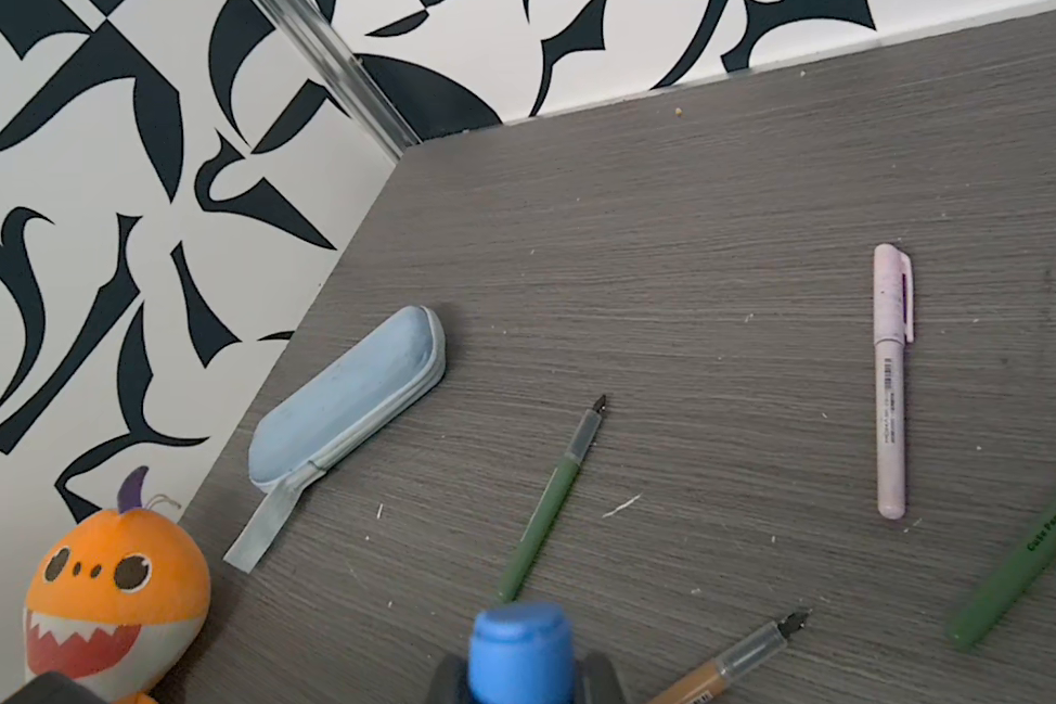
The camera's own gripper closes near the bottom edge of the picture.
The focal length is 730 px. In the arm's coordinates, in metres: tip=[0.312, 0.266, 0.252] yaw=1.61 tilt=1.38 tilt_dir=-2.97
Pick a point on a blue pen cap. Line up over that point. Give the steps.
Blue pen cap: at (519, 647)
Where the gripper would land: (535, 690)
Error right in the image ≈ 0.007 m, ignoring height (the point only appears left of the landing spot because of the viewpoint)
Error up in the image ≈ -0.001 m
Image right, in the arm's axes = (cos(yaw), sin(yaw)) = (cos(1.61), sin(1.61)) = (-0.039, 0.999)
Image up, in the arm's axes = (-sin(yaw), cos(yaw)) = (-0.999, -0.039)
Move = error right * image right + error up * image up = 0.007 * (-0.039, 0.999) + (-0.001) * (-0.999, -0.039) = (0.001, 0.007) m
New position = tip + move = (0.312, 0.266) + (0.001, 0.007) = (0.313, 0.273) m
Length of the move = sqrt(0.001^2 + 0.007^2) = 0.007 m
Lined up before moving (within 0.02 m)? 0.007 < 0.02, so yes
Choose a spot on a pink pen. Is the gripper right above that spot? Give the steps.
Pink pen: at (892, 384)
Where the gripper would land: (535, 690)
Error right in the image ≈ 0.051 m
Error up in the image ≈ 0.191 m
Image right, in the arm's axes = (cos(yaw), sin(yaw)) = (cos(1.61), sin(1.61)) = (-0.039, 0.999)
Image up, in the arm's axes = (-sin(yaw), cos(yaw)) = (-0.999, -0.039)
Move = error right * image right + error up * image up = 0.051 * (-0.039, 0.999) + 0.191 * (-0.999, -0.039) = (-0.193, 0.043) m
New position = tip + move = (0.312, 0.266) + (-0.193, 0.043) = (0.119, 0.309) m
Length of the move = sqrt((-0.193)^2 + 0.043^2) = 0.198 m
Lined up (within 0.02 m)? 0.198 >= 0.02, so no
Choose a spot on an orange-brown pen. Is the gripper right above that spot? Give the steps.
Orange-brown pen: at (722, 670)
Where the gripper would land: (535, 690)
Error right in the image ≈ -0.057 m, ignoring height (the point only appears right of the landing spot because of the viewpoint)
Error up in the image ≈ 0.096 m
Image right, in the arm's axes = (cos(yaw), sin(yaw)) = (cos(1.61), sin(1.61)) = (-0.039, 0.999)
Image up, in the arm's axes = (-sin(yaw), cos(yaw)) = (-0.999, -0.039)
Move = error right * image right + error up * image up = -0.057 * (-0.039, 0.999) + 0.096 * (-0.999, -0.039) = (-0.094, -0.061) m
New position = tip + move = (0.312, 0.266) + (-0.094, -0.061) = (0.218, 0.205) m
Length of the move = sqrt((-0.094)^2 + (-0.061)^2) = 0.112 m
Lined up (within 0.02 m)? 0.112 >= 0.02, so no
